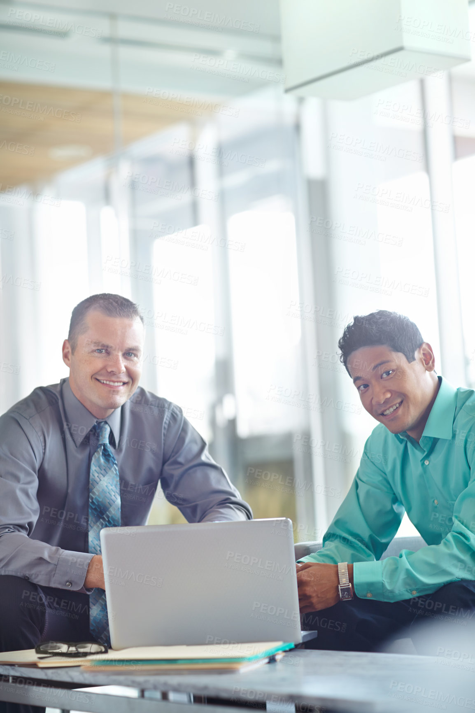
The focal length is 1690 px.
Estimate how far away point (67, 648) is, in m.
2.94
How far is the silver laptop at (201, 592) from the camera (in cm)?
288.0
